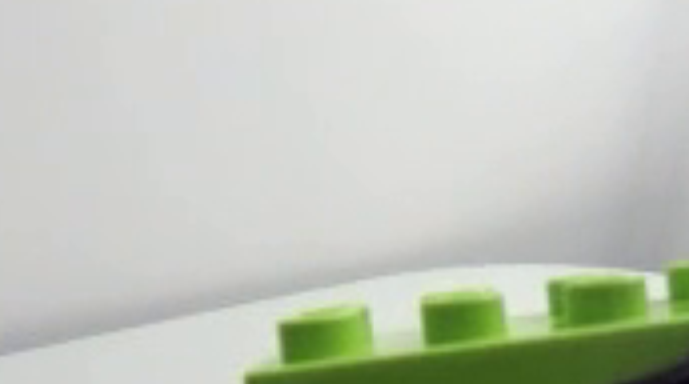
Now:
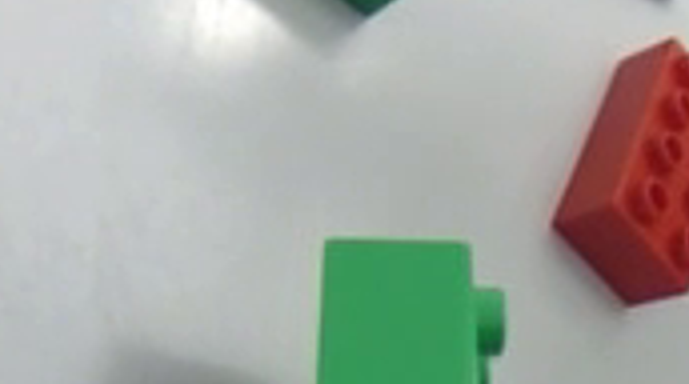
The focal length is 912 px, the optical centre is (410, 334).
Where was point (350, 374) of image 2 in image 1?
moved
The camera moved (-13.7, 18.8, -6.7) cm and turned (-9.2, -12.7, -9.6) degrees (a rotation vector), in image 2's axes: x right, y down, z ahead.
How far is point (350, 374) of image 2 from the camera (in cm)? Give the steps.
Same point in image 1: it moved, so can't triangulate
Estimated depth ≈ 11.1 cm
